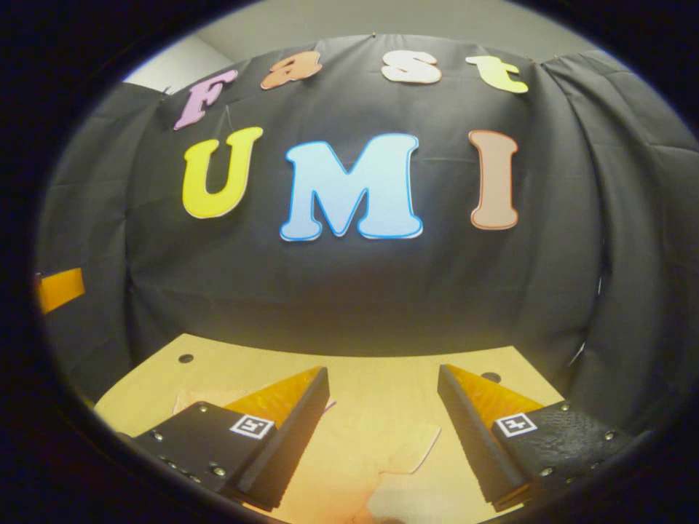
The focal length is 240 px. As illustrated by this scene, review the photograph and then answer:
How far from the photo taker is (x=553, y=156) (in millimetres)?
449

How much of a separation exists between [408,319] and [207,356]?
63.1cm

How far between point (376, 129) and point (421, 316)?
23.54 inches

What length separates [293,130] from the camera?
0.58 metres

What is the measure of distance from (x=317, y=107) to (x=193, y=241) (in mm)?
610

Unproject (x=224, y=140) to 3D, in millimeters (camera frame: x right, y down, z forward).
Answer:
(-443, -463, 609)

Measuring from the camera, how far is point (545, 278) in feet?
1.66

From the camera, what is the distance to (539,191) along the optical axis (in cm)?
48.2

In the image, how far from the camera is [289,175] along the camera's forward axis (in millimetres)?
591

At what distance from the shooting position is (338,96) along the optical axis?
55.9 centimetres

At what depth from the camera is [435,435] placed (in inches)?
11.78

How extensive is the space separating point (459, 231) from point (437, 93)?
1.684 feet

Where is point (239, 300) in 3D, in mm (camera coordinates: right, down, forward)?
(-338, 129, 651)

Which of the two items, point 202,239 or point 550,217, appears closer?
point 550,217

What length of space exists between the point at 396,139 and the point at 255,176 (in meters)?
0.41

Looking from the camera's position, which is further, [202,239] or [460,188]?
[202,239]

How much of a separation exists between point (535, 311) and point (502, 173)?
0.48 meters

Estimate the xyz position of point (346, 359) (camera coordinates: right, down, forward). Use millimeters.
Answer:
(-17, 313, 618)

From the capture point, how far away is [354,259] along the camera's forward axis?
590 mm

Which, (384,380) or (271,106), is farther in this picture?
(271,106)

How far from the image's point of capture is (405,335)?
0.61 metres
